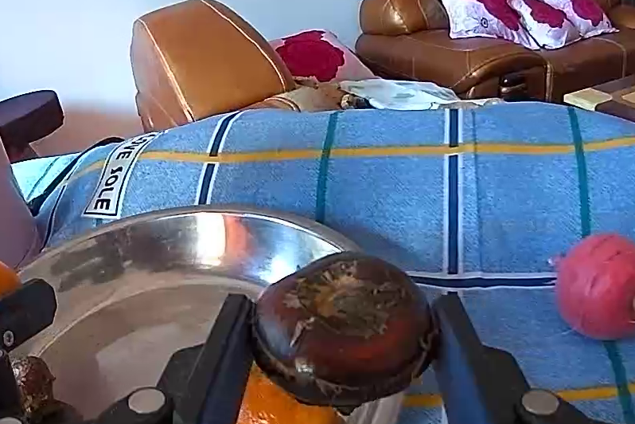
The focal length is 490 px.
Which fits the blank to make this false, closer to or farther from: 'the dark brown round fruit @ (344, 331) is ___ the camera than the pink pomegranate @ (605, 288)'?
farther from
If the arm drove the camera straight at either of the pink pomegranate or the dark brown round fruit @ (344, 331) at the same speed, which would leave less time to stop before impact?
the dark brown round fruit
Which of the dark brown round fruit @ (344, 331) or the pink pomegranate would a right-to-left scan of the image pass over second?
the dark brown round fruit
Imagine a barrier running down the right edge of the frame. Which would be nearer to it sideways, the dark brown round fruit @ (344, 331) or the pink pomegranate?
the pink pomegranate
